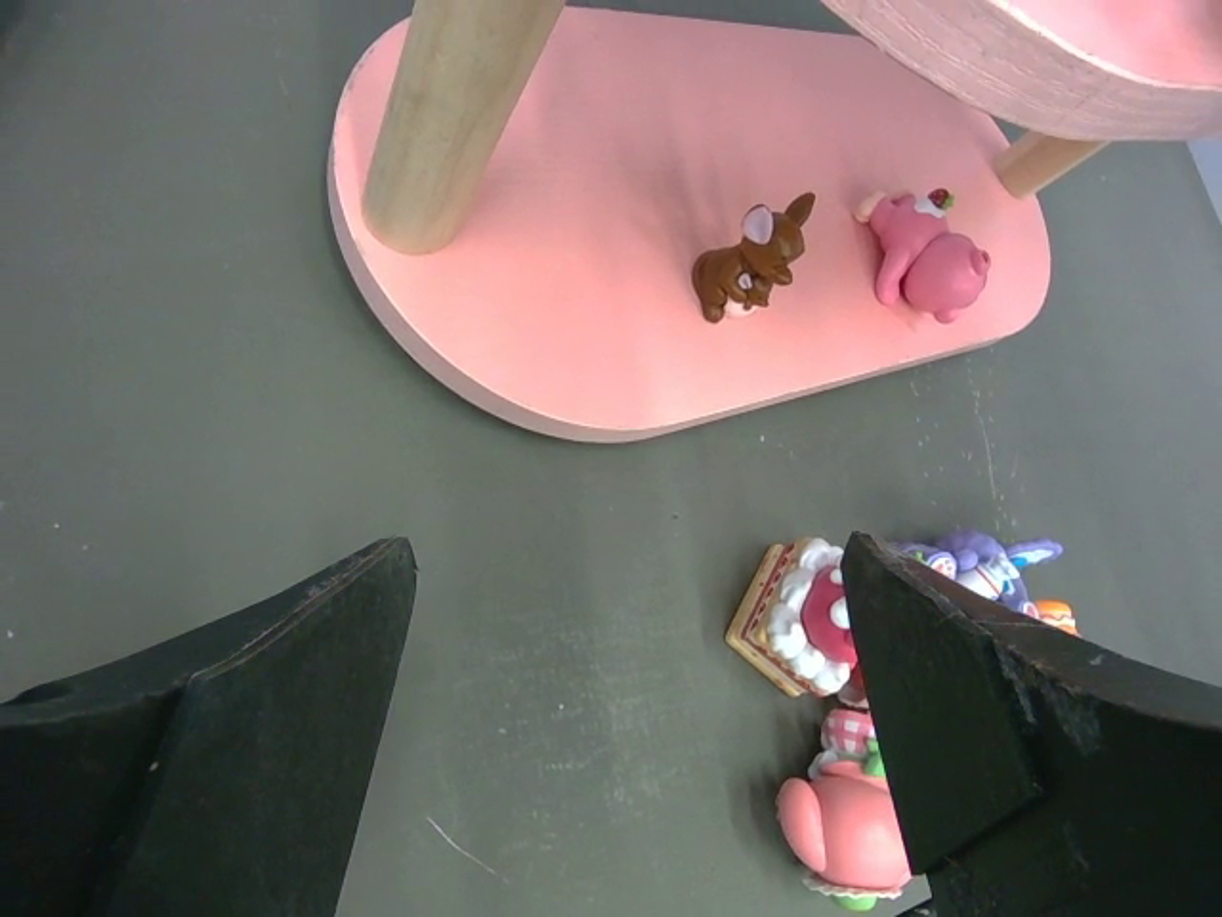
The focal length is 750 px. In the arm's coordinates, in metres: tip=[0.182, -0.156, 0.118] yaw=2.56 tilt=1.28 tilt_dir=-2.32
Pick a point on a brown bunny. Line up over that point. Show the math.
Brown bunny: pixel (732, 277)
Spot straight below the gripper: (471, 627)
Gap right in the picture ≈ 0.073 m
Gap up in the picture ≈ 0.124 m
Picture right, in the arm's axes = (cos(yaw), sin(yaw)) = (cos(2.56), sin(2.56)) = (-0.836, 0.549)
Picture up, in the arm's axes = (-sin(yaw), cos(yaw)) = (-0.549, -0.836)
Move = gap right × picture right + gap up × picture up = 0.073 × (-0.836, 0.549) + 0.124 × (-0.549, -0.836) = (-0.129, -0.064) m
Target = tip + move = (0.182, -0.156) + (-0.129, -0.064) = (0.053, -0.220) m
Distance to move = √((-0.129)² + (-0.064)²) = 0.144 m
Lined up to begin with (within 0.02 m)? 0.144 ≥ 0.02, so no
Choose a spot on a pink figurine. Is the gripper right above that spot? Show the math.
Pink figurine: pixel (936, 266)
Spot straight below the gripper: (471, 627)
Gap right in the picture ≈ 0.177 m
Gap up in the picture ≈ 0.158 m
Picture right, in the arm's axes = (cos(yaw), sin(yaw)) = (cos(2.56), sin(2.56)) = (-0.836, 0.549)
Picture up, in the arm's axes = (-sin(yaw), cos(yaw)) = (-0.549, -0.836)
Move = gap right × picture right + gap up × picture up = 0.177 × (-0.836, 0.549) + 0.158 × (-0.549, -0.836) = (-0.235, -0.035) m
Target = tip + move = (0.182, -0.156) + (-0.235, -0.035) = (-0.053, -0.191) m
Distance to move = √((-0.235)² + (-0.035)²) = 0.238 m
Lined up (within 0.02 m)? 0.238 ≥ 0.02, so no
